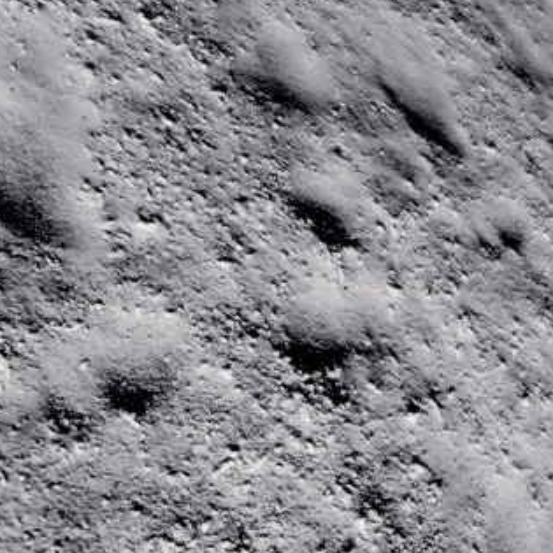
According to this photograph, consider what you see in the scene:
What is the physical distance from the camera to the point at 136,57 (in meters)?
3.90

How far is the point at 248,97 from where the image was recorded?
439 centimetres

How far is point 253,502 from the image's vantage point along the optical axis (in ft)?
10.8

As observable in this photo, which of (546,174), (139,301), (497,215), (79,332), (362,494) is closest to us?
(79,332)

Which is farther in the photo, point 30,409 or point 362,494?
point 362,494

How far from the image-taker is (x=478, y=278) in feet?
17.0

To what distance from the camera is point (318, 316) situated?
4.03 m

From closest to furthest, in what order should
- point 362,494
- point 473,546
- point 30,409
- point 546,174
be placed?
point 30,409, point 362,494, point 473,546, point 546,174

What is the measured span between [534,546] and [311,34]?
4.55 m

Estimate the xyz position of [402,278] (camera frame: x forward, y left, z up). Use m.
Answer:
(4.65, -0.98, 0.00)

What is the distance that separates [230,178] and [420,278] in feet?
5.98

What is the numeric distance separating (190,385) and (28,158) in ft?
5.44

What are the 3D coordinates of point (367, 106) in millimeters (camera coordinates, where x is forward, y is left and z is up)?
(5205, -805, 1570)

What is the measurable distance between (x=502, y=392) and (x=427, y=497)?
50.1 inches

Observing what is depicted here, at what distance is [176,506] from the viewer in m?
3.05

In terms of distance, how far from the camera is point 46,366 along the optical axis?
9.48 feet

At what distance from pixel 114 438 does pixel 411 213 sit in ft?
10.5

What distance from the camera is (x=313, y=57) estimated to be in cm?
502

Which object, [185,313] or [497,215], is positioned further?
[497,215]

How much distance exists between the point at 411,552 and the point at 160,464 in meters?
1.83

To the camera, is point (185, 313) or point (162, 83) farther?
point (162, 83)

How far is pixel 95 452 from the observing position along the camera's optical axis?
2896 mm

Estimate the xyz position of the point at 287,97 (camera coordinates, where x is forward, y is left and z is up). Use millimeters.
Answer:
(4642, -64, 1494)
